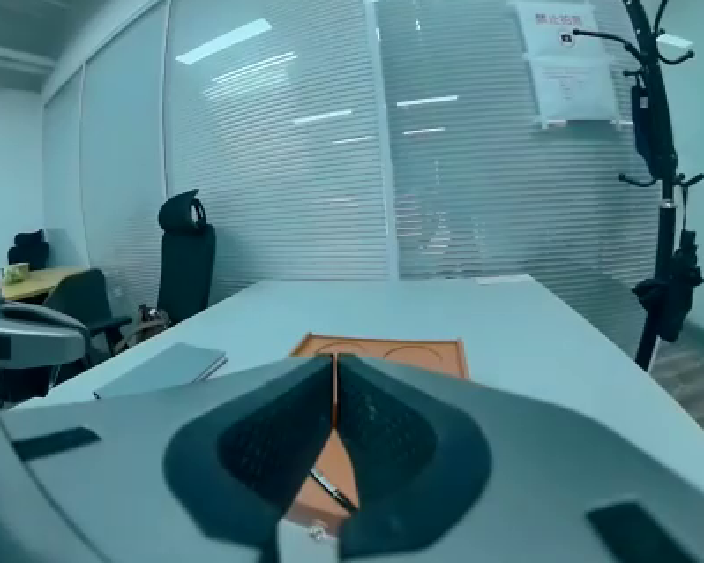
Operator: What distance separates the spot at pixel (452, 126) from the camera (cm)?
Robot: ~76.1 centimetres.
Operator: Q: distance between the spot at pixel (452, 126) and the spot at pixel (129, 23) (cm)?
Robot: ~206.1 centimetres.
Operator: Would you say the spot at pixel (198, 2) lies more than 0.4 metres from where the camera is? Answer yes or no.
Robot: Yes.
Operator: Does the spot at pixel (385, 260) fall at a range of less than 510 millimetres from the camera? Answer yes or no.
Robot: No.
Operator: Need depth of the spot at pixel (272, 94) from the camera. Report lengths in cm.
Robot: ~85.0 centimetres.
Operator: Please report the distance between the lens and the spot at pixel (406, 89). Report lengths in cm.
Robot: ~75.1 centimetres.
